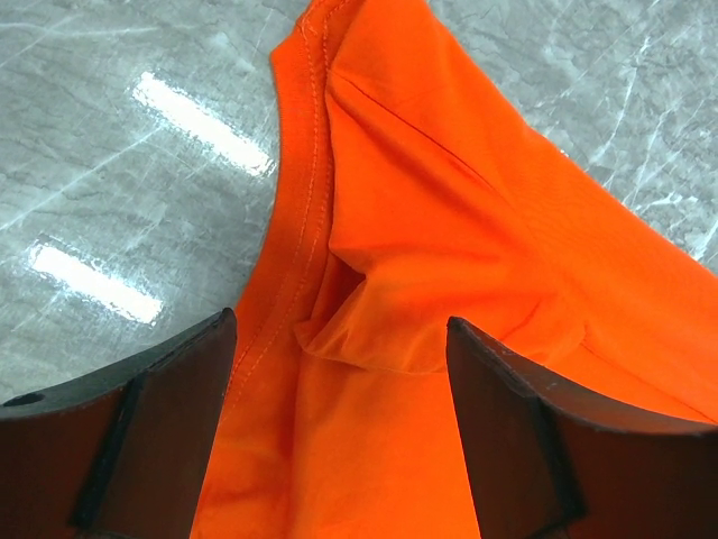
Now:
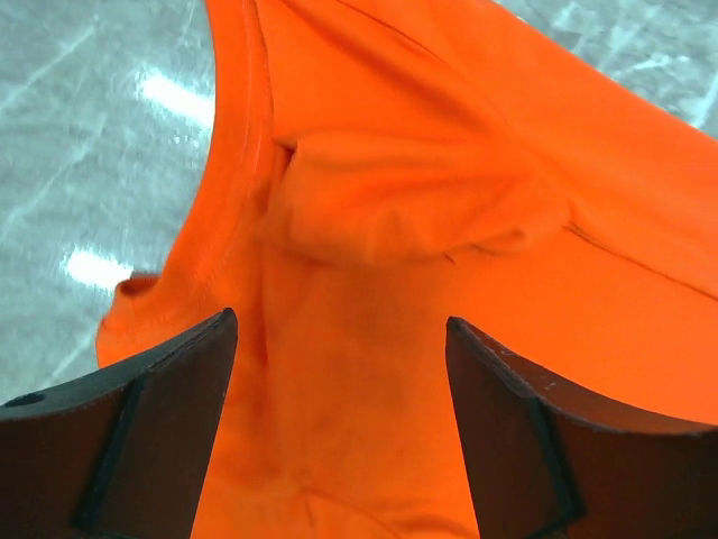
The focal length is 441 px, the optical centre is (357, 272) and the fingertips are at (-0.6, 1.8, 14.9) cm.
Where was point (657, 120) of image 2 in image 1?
[666, 251]
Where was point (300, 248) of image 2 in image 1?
[336, 351]
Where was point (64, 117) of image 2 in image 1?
[124, 204]
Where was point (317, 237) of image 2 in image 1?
[353, 340]
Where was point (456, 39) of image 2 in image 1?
[505, 167]
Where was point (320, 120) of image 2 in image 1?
[372, 231]
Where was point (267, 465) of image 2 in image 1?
out of view
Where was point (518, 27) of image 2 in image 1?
[560, 159]
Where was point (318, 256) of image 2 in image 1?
[351, 360]
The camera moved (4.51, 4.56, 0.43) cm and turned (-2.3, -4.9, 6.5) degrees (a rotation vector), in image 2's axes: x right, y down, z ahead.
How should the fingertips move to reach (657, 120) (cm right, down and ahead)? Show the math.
Same point in image 1: (666, 251)
Lens distortion: small
With the camera's turn undone = (666, 251) rotated by (2.3, 4.9, -6.5) degrees = (722, 192)
Disparity in y = 192 - 120 = 72 px
Pixels from centre = 192 - 272 = -80 px
Depth = (focal length × move down - pixels from centre × move ahead) / disparity = (441 × 4.56 - (-80) × 0.43) / 72 = (2010.96 - (-34.4)) / 72 = 2045.36 / 72 = 28.4 cm
Right of the camera ≈ 19.7 cm
Down from the camera ≈ -9.9 cm
Offset = (right, down, depth) - fingertips = (19.7, -9.9, 28.4) - (-0.6, 1.8, 14.9) = (20.3, -11.7, 13.5) cm
If I closed now, would that point be between the fingertips? no
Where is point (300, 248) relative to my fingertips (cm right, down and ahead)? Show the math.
Same point in image 1: (336, 351)
Lens distortion: small
With the camera's turn undone = (336, 351) rotated by (2.3, 4.9, -6.5) degrees = (382, 333)
Disparity in y = 333 - 248 = 85 px
Pixels from centre = 333 - 272 = 61 px
Depth = (focal length × move down - pixels from centre × move ahead) / disparity = (441 × 4.56 - 61 × 0.43) / 85 = (2010.96 - 26.23) / 85 = 1984.73 / 85 = 23.3 cm
Right of the camera = (x - centre x) × depth / focal length = (300 - 357) × 23.3 / 441 = -3.0 cm
Down from the camera = (y - centre y) × depth / focal length = (248 - 272) × 23.3 / 441 = -1.3 cm
Offset = (right, down, depth) - fingertips = (-3.0, -1.3, 23.3) - (-0.6, 1.8, 14.9) = (-2.4, -3.1, 8.4) cm
If I closed now, would that point be between the fingertips? no
